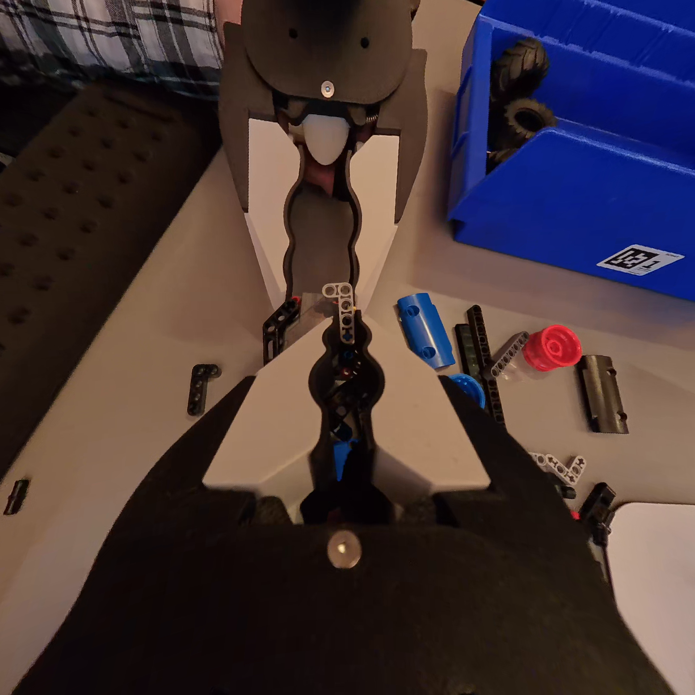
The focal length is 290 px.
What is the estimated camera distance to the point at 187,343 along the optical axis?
0.623 feet

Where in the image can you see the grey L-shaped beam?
(344, 308)

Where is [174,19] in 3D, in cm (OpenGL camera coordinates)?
(-10.7, 20.4, -18.1)

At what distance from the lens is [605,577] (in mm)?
183

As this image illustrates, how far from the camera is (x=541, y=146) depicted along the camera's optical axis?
0.149m

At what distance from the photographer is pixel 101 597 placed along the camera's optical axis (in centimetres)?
4.7

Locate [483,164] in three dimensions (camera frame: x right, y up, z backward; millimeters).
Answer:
(94, 127, -202)

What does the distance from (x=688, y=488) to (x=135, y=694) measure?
12.76 inches

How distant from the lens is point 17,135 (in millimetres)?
310

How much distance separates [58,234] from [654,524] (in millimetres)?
423

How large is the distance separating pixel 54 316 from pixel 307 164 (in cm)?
17.3

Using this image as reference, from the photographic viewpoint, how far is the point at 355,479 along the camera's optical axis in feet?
0.541

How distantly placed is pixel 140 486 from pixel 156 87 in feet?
0.981

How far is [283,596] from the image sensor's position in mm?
44

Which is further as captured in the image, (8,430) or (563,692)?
(8,430)

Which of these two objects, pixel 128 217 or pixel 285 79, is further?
pixel 128 217

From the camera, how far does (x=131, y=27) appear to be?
19.1 cm

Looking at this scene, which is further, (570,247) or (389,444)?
(570,247)
